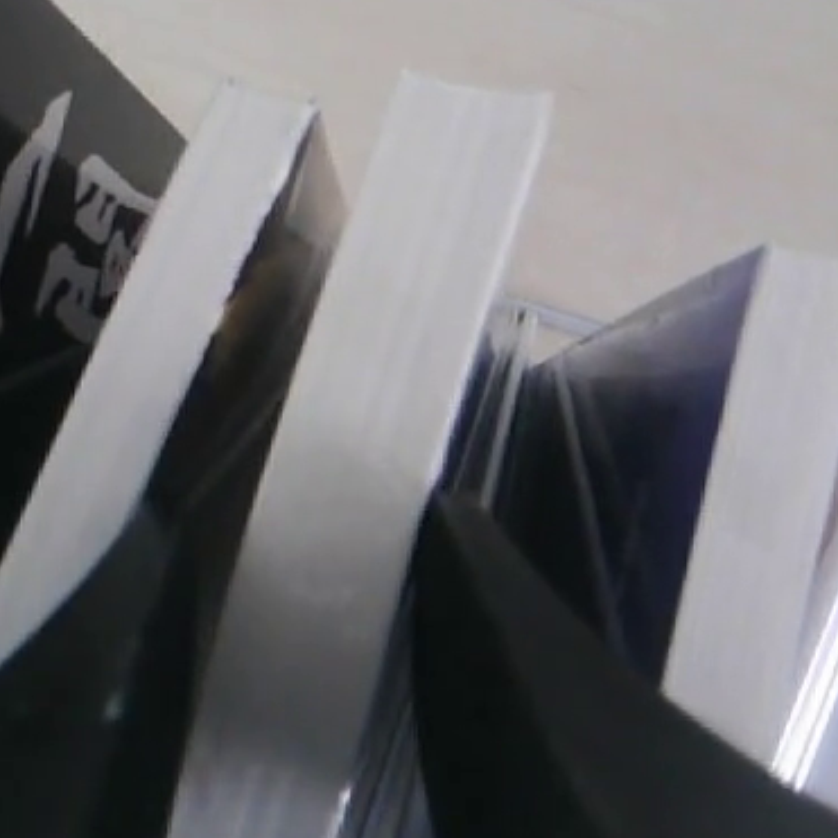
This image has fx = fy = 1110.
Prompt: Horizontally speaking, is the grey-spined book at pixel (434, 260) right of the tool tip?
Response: yes

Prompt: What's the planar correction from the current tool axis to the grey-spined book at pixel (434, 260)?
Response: right 13 mm, up 33 mm

